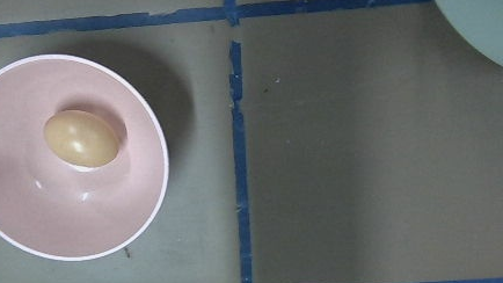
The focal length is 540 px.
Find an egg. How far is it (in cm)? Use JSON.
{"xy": [82, 140], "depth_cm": 40.0}
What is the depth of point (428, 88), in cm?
39.1
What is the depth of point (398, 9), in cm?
37.6
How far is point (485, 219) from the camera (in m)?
0.420
